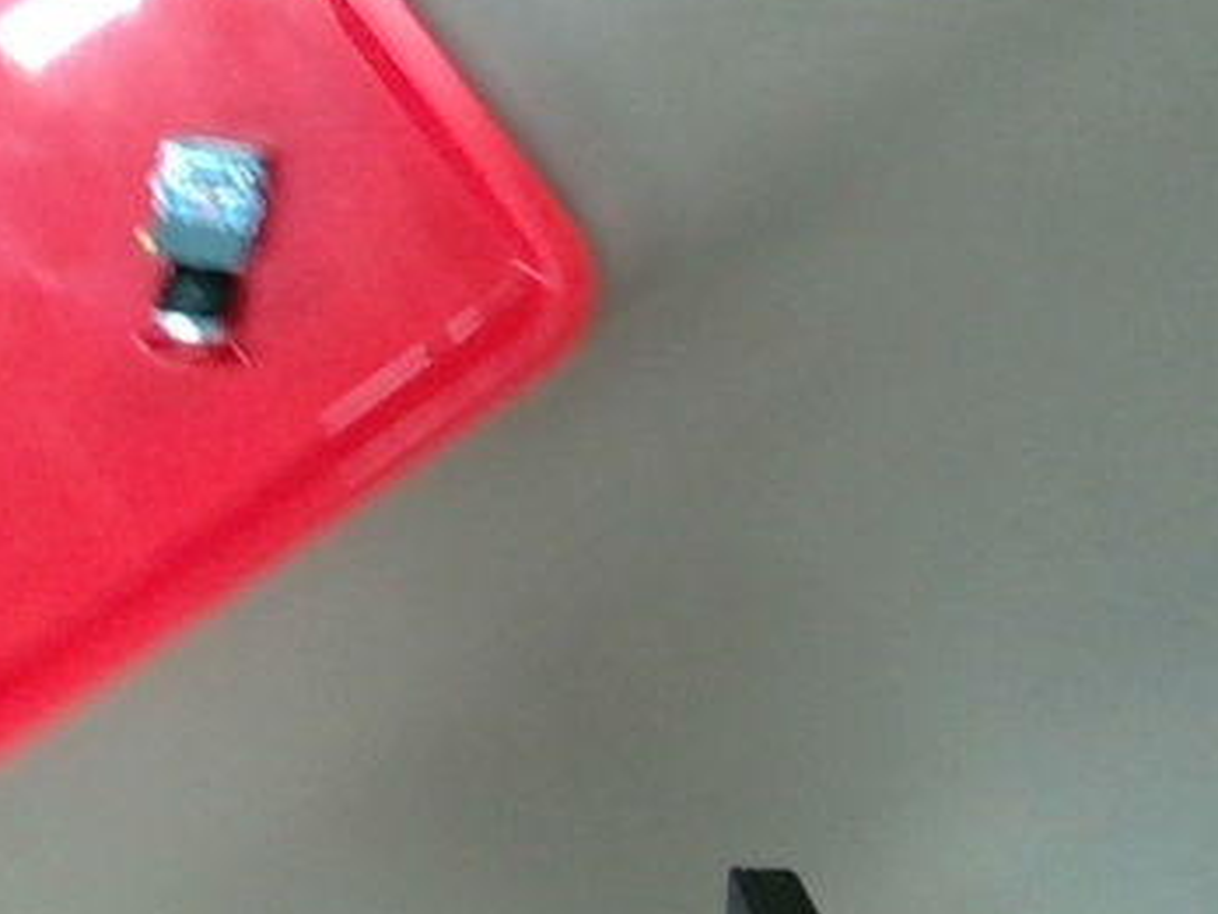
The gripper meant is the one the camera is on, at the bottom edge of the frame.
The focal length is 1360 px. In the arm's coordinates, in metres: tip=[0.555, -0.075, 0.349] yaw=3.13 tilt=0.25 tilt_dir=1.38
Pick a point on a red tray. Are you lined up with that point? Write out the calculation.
Red tray: at (40, 22)
Spot straight below the gripper: (428, 236)
Gap right in the picture ≈ -0.134 m
Gap up in the picture ≈ 0.078 m
Picture right, in the arm's axes = (cos(yaw), sin(yaw)) = (cos(3.13), sin(3.13)) = (-1.000, 0.012)
Picture up, in the arm's axes = (-sin(yaw), cos(yaw)) = (-0.012, -1.000)
Move = gap right × picture right + gap up × picture up = -0.134 × (-1.000, 0.012) + 0.078 × (-0.012, -1.000) = (0.133, -0.080) m
Target = tip + move = (0.555, -0.075) + (0.133, -0.080) = (0.688, -0.155) m
Length of the move = √(0.133² + (-0.080)²) = 0.155 m
Lined up (within 0.02 m)? 0.155 ≥ 0.02, so no
